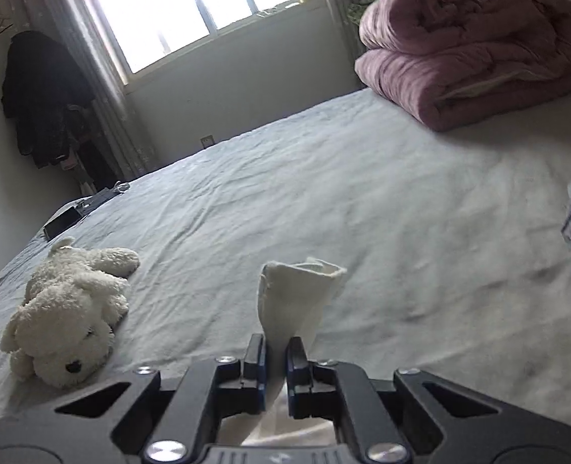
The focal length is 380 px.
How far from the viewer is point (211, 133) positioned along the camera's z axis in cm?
239.9

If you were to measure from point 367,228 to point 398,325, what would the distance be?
0.17m

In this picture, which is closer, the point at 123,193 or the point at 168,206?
the point at 168,206

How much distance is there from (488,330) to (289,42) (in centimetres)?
222.8

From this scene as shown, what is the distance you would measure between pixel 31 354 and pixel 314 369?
0.44 m

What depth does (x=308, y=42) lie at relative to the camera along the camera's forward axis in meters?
2.08

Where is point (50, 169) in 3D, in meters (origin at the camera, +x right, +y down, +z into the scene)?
(-1.640, -0.460, 2.249)

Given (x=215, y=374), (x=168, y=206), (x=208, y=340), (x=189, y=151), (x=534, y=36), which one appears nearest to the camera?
(x=215, y=374)

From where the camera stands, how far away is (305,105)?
7.403 feet

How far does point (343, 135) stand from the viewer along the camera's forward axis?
81.7 cm

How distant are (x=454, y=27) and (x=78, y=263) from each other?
776 mm

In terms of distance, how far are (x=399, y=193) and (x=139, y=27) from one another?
251.8 centimetres

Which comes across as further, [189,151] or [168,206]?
[189,151]

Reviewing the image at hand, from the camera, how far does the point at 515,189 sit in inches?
14.95

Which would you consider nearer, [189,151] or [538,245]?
[538,245]

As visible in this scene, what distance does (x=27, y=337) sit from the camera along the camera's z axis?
36.0cm

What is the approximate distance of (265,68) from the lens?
2190 millimetres

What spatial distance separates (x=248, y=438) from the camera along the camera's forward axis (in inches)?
9.12

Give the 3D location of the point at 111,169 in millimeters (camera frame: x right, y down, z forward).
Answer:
(-1230, -456, 2448)

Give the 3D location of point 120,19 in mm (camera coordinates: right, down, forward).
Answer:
(-1165, -1535, 2193)

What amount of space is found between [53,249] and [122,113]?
1.99 m

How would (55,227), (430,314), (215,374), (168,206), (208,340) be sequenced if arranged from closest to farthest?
(215,374) < (430,314) < (208,340) < (168,206) < (55,227)

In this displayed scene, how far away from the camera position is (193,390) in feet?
0.26
